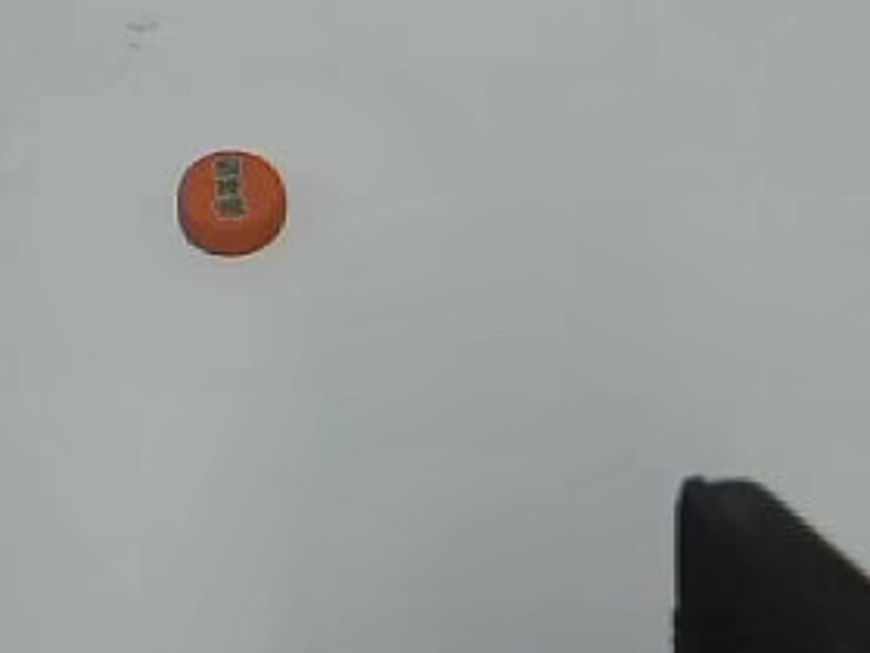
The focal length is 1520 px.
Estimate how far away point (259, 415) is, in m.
0.381
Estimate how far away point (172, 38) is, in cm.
45.7
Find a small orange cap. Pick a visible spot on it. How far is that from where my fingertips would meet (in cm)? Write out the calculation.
Where the fingertips would meet: pixel (331, 608), depth ≈ 12.1 cm
Small orange cap: pixel (231, 191), depth ≈ 40.7 cm
Ahead = object depth - fingertip depth = 40.7 - 12.1 = 28.6 cm
Right of the fingertips ≈ -2.9 cm
Down from the fingertips ≈ -5.1 cm
Straight-line distance = √(ahead² + right² + down²) = √(28.6² + (-2.9)² + (-5.1)²) = 29.2 cm
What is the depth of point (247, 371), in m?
0.389
